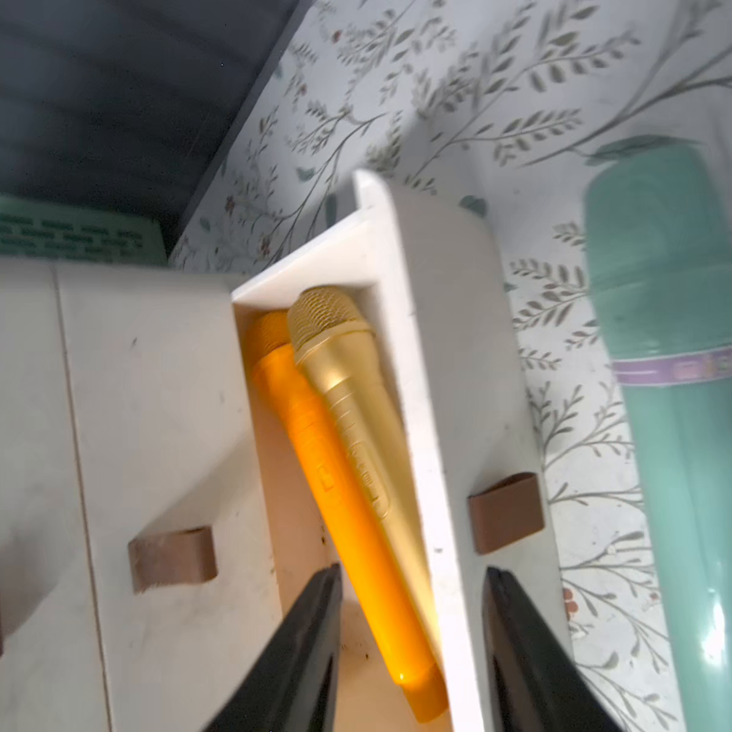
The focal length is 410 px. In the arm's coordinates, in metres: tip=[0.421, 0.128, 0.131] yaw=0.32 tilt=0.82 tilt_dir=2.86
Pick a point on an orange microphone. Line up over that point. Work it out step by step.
Orange microphone: at (330, 481)
Going straight down, the gripper lands at: (594, 472)
Error right in the image: about -0.138 m
Error up in the image: about -0.024 m
Image right, in the arm's axes = (cos(yaw), sin(yaw)) = (cos(0.32), sin(0.32)) = (0.949, 0.315)
Image up, in the arm's axes = (-sin(yaw), cos(yaw)) = (-0.315, 0.949)
Move = error right * image right + error up * image up = -0.138 * (0.949, 0.315) + (-0.024) * (-0.315, 0.949) = (-0.123, -0.066) m
New position = tip + move = (0.421, 0.128) + (-0.123, -0.066) = (0.298, 0.062) m
Length of the move = sqrt((-0.123)^2 + (-0.066)^2) = 0.140 m
Lined up already (within 0.02 m)? 0.140 >= 0.02, so no
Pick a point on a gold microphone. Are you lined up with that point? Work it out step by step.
Gold microphone: at (349, 379)
Going straight down, the gripper lands at: (594, 472)
Error right in the image: about -0.116 m
Error up in the image: about 0.035 m
Image right, in the arm's axes = (cos(yaw), sin(yaw)) = (cos(0.32), sin(0.32)) = (0.949, 0.315)
Image up, in the arm's axes = (-sin(yaw), cos(yaw)) = (-0.315, 0.949)
Move = error right * image right + error up * image up = -0.116 * (0.949, 0.315) + 0.035 * (-0.315, 0.949) = (-0.121, -0.003) m
New position = tip + move = (0.421, 0.128) + (-0.121, -0.003) = (0.300, 0.125) m
Length of the move = sqrt((-0.121)^2 + (-0.003)^2) = 0.121 m
Lined up (within 0.02 m)? 0.121 >= 0.02, so no
